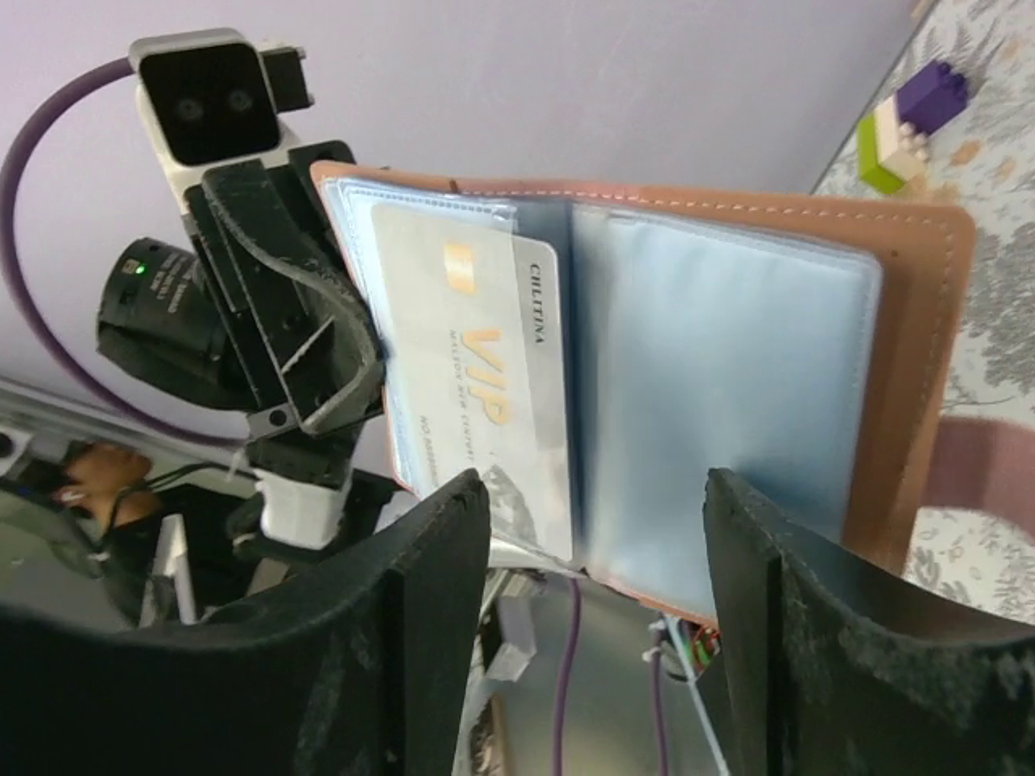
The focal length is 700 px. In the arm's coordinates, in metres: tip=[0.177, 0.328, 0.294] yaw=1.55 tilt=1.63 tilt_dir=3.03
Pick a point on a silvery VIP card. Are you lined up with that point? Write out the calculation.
Silvery VIP card: pixel (471, 295)
Where the gripper would land if it went straight down: (647, 502)
Offset right in the picture: about 0.011 m (as if seen from straight overhead; perspective puts the point's pixel left of the landing spot)
Offset up in the picture: about 0.026 m
Picture right, in the arm's axes = (cos(yaw), sin(yaw)) = (cos(1.55), sin(1.55)) = (0.021, 1.000)
Picture up, in the arm's axes = (-sin(yaw), cos(yaw)) = (-1.000, 0.021)
Move = offset right * picture right + offset up * picture up = 0.011 * (0.021, 1.000) + 0.026 * (-1.000, 0.021) = (-0.026, 0.012) m
Target = tip + move = (0.177, 0.328) + (-0.026, 0.012) = (0.151, 0.340) m
Length of the move = sqrt((-0.026)^2 + 0.012^2) = 0.029 m
Lined up (within 0.02 m)? 0.029 >= 0.02, so no
